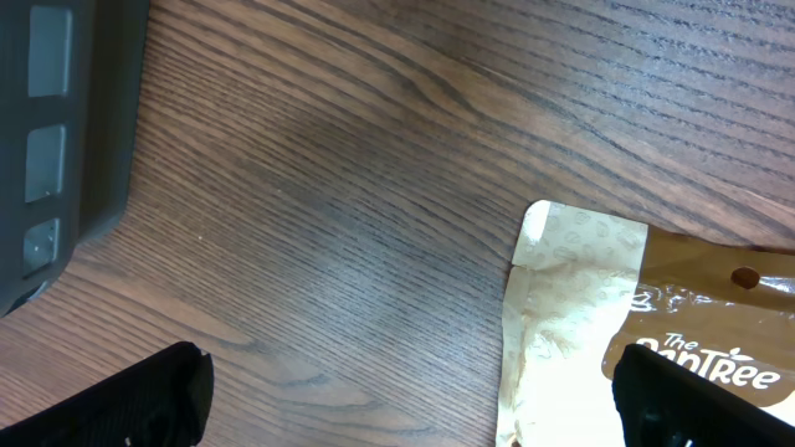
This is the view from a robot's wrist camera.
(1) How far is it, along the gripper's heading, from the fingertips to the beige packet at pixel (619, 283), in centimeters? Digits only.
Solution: 5.1
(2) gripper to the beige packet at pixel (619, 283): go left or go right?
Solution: right
